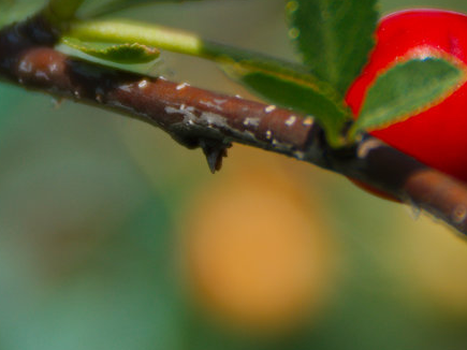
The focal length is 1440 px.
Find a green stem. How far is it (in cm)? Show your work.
Pixel: (178, 43)
Edges: (75, 25), (304, 71)
Apparent size = √((304 − 75)² + (71 − 25)²) = 234 px
Actual size ≈ 1.4 cm
Depth = focal length × actual size / apparent size = 1440 × 1.4 / 234 = 8.6 cm
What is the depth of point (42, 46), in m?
0.085
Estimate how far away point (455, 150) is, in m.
0.083
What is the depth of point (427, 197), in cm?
7.2
